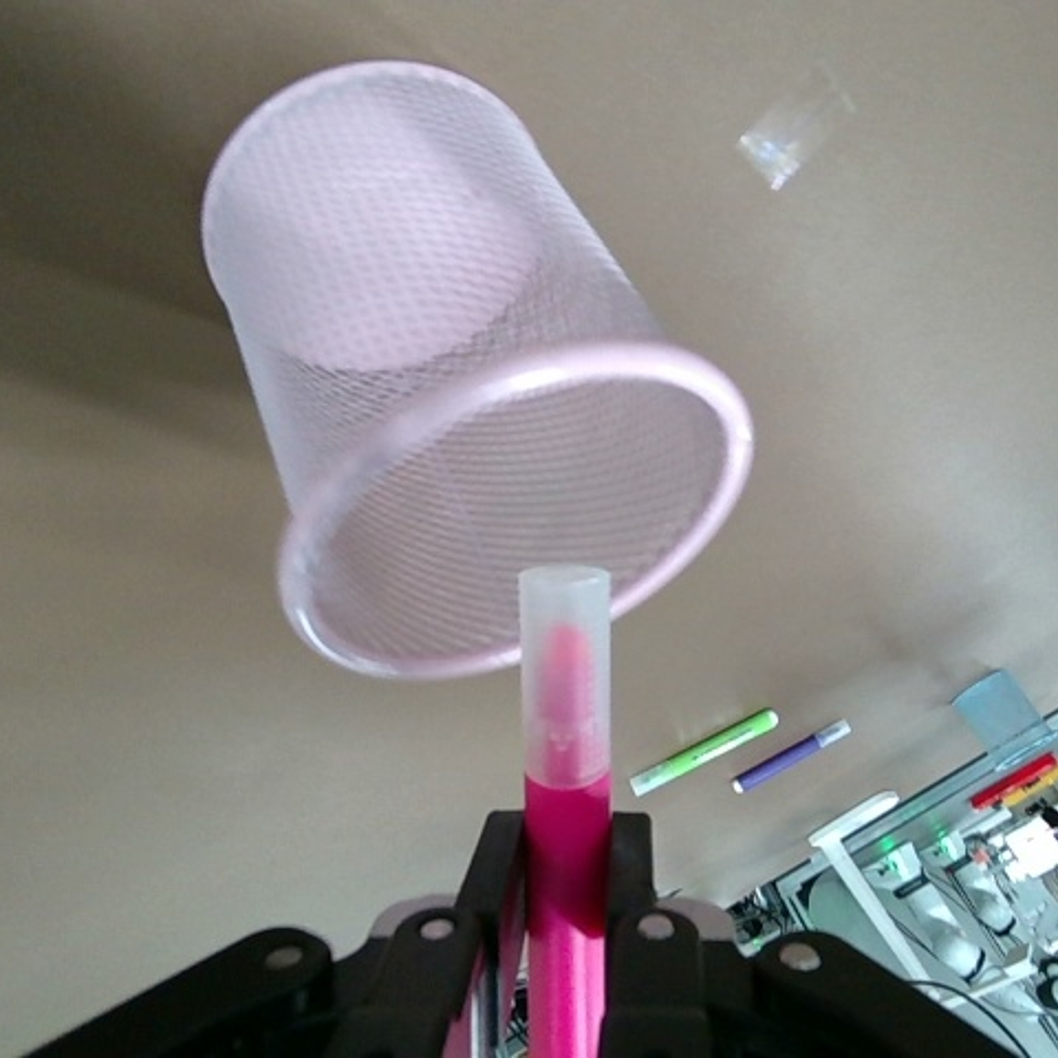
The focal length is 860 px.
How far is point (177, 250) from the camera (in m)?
0.187
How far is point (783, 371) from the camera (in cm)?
32.5
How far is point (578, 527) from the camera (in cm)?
19.5
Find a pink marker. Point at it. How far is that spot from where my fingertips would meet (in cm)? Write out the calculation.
Where the fingertips would meet: at (566, 861), depth ≈ 16.4 cm
Pink marker: at (565, 618), depth ≈ 13.7 cm
Ahead = object depth − fingertip depth = 13.7 − 16.4 = -2.7 cm
Right of the fingertips ≈ 0.2 cm
Down from the fingertips ≈ -4.9 cm
Total distance = √(ahead² + right² + down²) = √((-2.7)² + 0.2² + (-4.9)²) = 5.6 cm
